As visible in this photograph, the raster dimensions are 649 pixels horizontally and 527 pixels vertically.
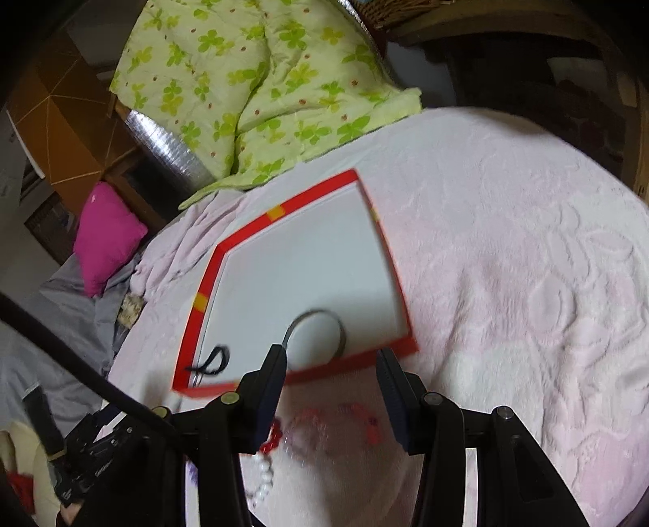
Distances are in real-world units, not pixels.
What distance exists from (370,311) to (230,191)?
0.60m

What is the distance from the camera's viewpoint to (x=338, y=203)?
0.33 meters

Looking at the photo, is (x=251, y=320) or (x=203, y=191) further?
(x=203, y=191)

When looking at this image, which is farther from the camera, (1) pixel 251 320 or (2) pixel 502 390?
(1) pixel 251 320

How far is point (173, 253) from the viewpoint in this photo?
561 millimetres

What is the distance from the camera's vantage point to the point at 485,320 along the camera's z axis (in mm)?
155

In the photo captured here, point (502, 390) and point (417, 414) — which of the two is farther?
point (502, 390)

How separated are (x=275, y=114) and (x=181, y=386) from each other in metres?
0.76

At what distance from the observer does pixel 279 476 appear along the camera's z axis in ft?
0.50

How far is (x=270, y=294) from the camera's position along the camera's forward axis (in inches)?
11.01

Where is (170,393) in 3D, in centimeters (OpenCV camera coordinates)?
(-23.0, 15.6, 28.3)

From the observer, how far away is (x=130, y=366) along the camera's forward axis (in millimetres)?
416

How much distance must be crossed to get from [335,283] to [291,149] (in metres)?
0.54

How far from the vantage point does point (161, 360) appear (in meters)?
0.34

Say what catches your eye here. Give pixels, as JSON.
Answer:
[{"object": "blurred bracelets", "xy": [324, 426]}]

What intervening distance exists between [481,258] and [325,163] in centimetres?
39.7

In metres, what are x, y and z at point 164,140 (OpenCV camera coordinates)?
(-0.696, -0.618, 0.751)

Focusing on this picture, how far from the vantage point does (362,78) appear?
56.2 centimetres
